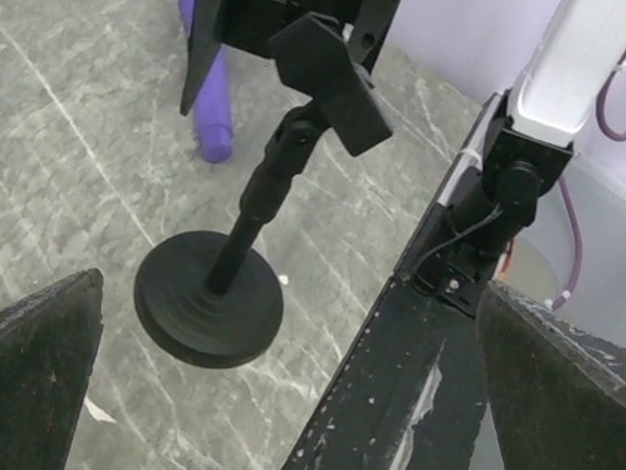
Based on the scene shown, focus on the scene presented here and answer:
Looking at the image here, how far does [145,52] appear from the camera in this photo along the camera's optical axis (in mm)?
614

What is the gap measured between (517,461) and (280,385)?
35.1 cm

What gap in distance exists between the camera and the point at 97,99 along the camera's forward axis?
0.554 meters

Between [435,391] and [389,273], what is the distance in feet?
0.369

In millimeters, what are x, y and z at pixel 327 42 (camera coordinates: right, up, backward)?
(7, 91, -302)

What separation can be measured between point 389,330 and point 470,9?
468 mm

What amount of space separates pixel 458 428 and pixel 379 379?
7.0 cm

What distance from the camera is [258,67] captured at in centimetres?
67.5

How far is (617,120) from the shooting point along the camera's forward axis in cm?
79.5

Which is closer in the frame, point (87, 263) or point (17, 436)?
point (17, 436)

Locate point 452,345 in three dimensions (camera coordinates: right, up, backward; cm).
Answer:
(11.7, -9.2, -54.2)

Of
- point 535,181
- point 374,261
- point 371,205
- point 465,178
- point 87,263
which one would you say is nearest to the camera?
point 87,263

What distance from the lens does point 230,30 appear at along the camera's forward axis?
1.429 ft

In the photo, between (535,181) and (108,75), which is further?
(108,75)

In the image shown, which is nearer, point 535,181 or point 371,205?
point 535,181

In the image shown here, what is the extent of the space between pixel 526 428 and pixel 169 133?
0.493m

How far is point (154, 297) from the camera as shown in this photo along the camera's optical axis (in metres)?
0.449

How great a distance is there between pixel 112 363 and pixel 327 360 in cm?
15.7

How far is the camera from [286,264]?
0.529 m

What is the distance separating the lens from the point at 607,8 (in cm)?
44.3

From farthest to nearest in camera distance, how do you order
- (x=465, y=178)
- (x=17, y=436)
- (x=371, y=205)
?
1. (x=465, y=178)
2. (x=371, y=205)
3. (x=17, y=436)

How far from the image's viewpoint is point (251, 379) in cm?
45.3

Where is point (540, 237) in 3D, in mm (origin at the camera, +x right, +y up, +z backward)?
(244, -3, -690)
